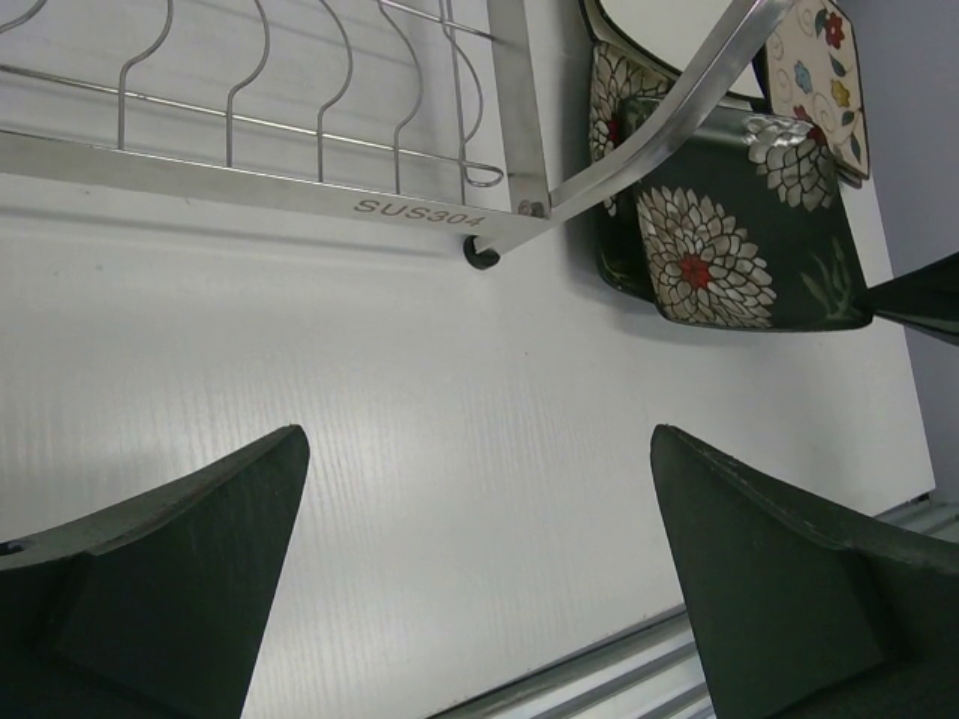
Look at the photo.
Q1. Distance the end effector must still advance to draw even with the rack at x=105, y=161, in centimeters? Format: JSON
A1. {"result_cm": 10.1}

Q2. For alignment with the rack, is a rightward move of the end effector required? Format: JSON
A2. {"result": false}

